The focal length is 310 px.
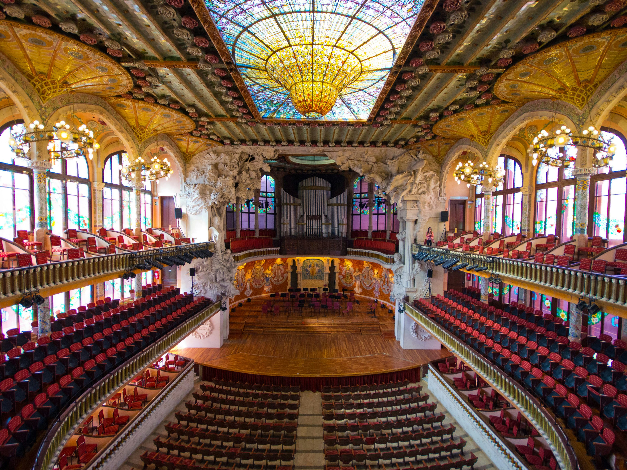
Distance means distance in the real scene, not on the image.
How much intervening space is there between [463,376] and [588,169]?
9403 mm

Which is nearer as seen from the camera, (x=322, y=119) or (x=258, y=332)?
(x=322, y=119)

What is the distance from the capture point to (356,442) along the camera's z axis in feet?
33.9

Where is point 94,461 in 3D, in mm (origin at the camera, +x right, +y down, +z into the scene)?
(-6016, 6214, 8526)

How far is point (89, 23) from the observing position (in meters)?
7.02

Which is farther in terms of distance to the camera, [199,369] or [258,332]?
[258,332]

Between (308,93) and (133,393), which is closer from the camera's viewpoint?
(308,93)

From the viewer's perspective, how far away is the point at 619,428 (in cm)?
666

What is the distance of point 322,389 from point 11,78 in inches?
570

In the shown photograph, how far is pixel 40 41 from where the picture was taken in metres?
7.32

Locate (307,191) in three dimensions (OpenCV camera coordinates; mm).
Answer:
(-520, -3601, 25584)

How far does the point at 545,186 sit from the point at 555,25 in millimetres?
10271

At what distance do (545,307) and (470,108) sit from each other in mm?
9950

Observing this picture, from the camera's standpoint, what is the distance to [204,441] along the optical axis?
11.0 m

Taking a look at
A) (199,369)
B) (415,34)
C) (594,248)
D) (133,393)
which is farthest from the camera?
(199,369)

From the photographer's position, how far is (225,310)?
18128 mm

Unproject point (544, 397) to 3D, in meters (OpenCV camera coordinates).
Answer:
(5.95, 4.20, 7.91)

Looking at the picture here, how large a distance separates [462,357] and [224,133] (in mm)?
14939

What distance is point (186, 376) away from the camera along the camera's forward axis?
1427cm

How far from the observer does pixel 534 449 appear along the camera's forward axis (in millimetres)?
9249

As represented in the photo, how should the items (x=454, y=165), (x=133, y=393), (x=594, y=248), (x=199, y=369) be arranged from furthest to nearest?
(x=454, y=165) → (x=199, y=369) → (x=133, y=393) → (x=594, y=248)

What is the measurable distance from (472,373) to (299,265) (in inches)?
610

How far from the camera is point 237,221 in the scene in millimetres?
23603
